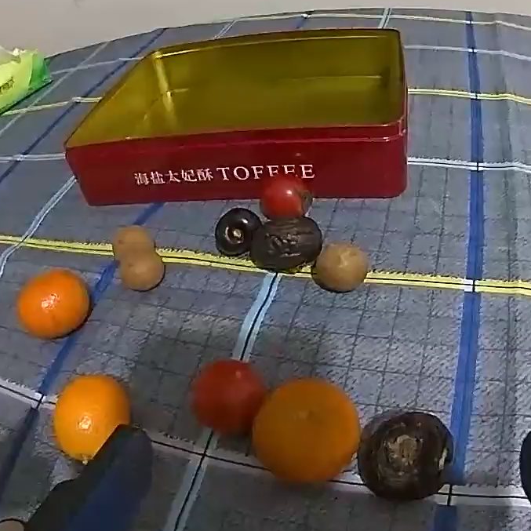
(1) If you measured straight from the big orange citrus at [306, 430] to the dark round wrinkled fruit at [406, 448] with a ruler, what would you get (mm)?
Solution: The Euclidean distance from the big orange citrus at [306, 430] to the dark round wrinkled fruit at [406, 448] measures 38 millimetres.
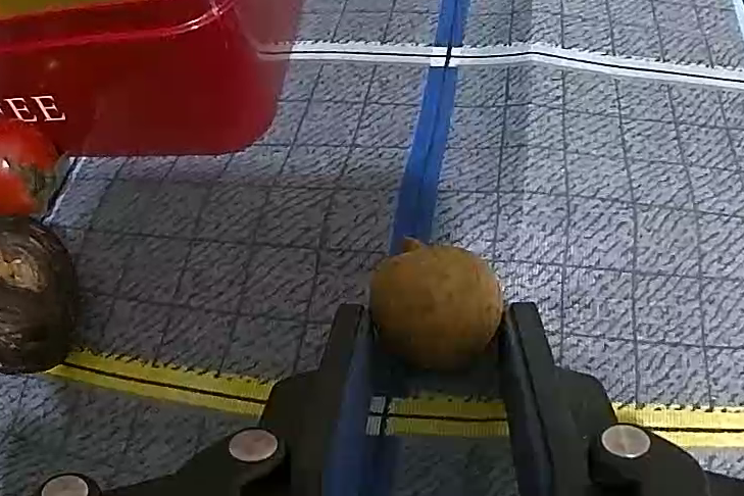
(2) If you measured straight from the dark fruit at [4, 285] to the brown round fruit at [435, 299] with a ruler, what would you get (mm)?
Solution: The Euclidean distance from the dark fruit at [4, 285] to the brown round fruit at [435, 299] measures 94 millimetres.
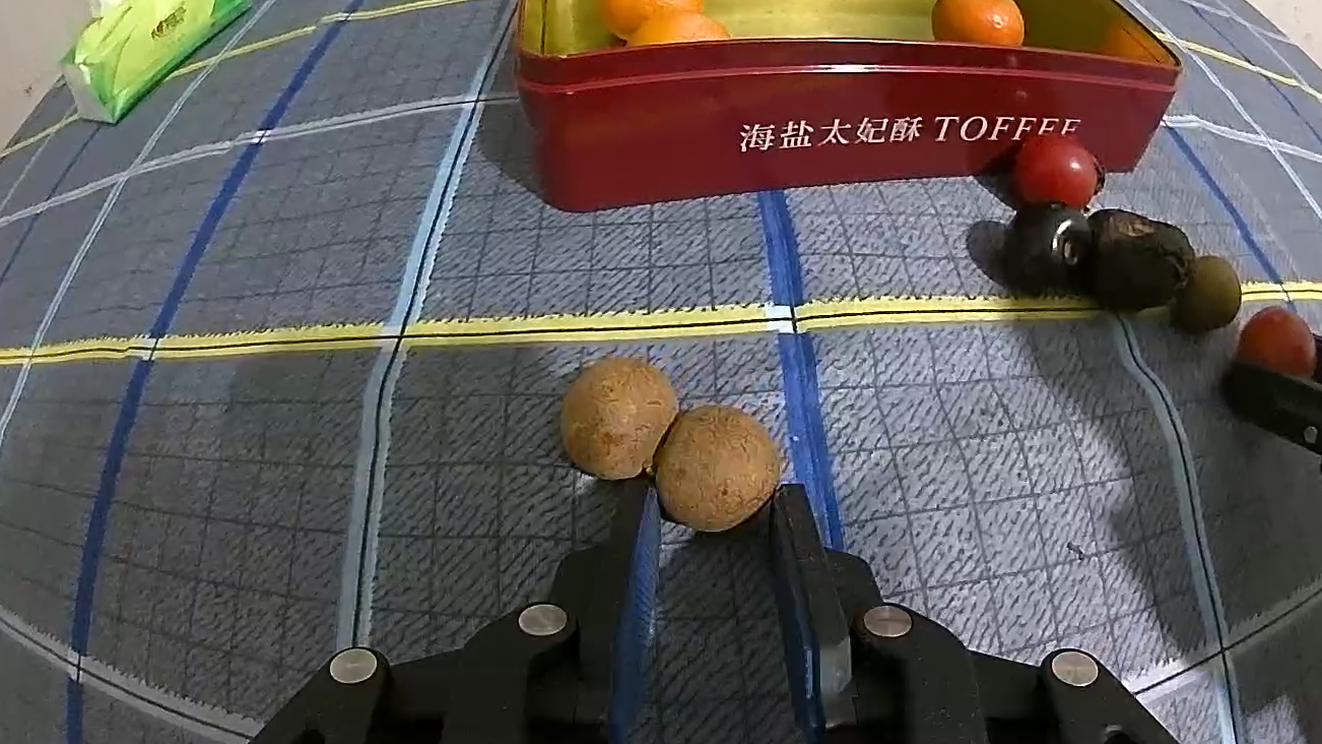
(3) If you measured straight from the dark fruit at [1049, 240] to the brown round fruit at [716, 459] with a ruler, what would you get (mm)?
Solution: The Euclidean distance from the dark fruit at [1049, 240] to the brown round fruit at [716, 459] measures 112 millimetres.
